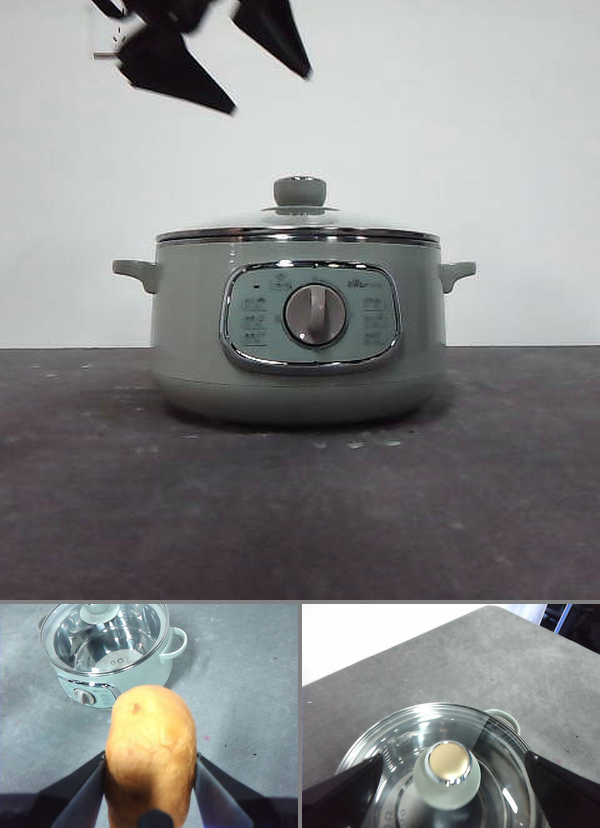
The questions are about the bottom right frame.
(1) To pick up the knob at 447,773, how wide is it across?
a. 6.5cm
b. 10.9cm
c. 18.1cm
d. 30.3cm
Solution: a
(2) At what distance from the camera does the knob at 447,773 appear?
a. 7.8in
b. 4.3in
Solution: a
